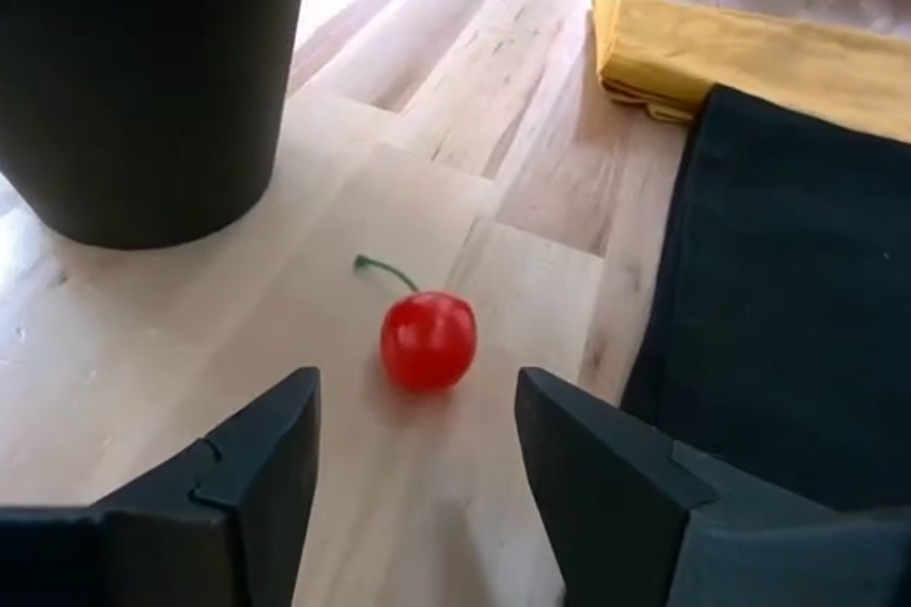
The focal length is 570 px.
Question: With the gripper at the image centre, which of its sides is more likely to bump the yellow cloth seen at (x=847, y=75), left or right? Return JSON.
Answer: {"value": "right"}

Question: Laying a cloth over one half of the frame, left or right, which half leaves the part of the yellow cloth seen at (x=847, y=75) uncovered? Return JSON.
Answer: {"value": "left"}

